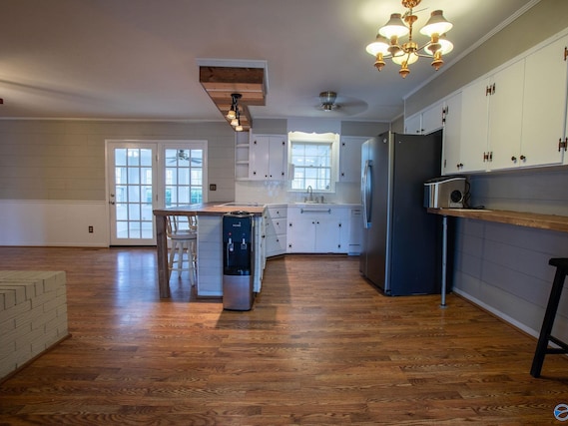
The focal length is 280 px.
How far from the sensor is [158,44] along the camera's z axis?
2.73 m

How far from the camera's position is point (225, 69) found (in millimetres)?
3041

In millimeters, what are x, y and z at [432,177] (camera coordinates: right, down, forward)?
(1630, -392, 3032)

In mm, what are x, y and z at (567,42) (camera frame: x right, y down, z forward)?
(1753, -1054, 1678)

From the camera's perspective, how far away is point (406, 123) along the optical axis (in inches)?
153

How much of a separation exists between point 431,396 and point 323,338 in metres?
0.81

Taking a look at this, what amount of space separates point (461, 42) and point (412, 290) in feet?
8.21

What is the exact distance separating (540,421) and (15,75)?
574 cm

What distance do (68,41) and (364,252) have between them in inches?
153

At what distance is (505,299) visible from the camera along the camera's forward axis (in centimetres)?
246

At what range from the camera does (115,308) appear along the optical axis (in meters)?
2.76

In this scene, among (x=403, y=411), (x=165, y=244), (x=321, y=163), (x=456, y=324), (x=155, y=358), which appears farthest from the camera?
(x=321, y=163)

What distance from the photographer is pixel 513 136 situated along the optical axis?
2.09m

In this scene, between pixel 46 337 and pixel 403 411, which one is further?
pixel 46 337

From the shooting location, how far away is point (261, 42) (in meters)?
2.63

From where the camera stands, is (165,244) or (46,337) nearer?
(46,337)

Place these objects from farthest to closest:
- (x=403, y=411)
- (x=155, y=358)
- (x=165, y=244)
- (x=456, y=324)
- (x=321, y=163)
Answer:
(x=321, y=163), (x=165, y=244), (x=456, y=324), (x=155, y=358), (x=403, y=411)

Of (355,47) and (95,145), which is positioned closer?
(355,47)

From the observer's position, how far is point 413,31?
2383mm

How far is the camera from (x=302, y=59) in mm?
2940

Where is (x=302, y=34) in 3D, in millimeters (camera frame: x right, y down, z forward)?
(170, -1563, 2474)

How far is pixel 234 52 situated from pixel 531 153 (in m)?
2.69

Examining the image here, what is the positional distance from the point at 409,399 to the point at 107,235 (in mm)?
5809
